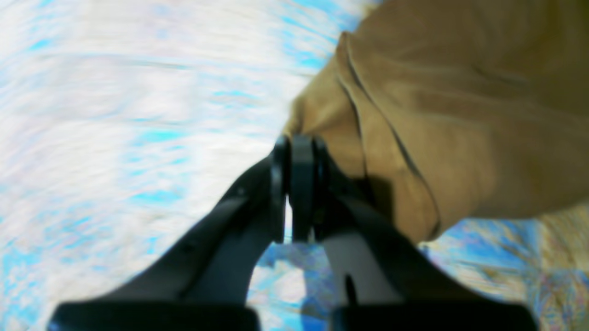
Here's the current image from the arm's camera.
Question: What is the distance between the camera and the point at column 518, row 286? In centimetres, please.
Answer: 24.8 centimetres.

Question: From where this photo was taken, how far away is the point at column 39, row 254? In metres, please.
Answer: 0.275 metres.

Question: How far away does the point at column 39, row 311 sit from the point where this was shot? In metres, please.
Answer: 0.269 metres.

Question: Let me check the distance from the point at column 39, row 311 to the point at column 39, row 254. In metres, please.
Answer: 0.062 metres.

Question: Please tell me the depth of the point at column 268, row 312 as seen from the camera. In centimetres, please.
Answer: 26.1 centimetres.

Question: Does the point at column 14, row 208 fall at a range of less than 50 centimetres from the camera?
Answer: Yes.

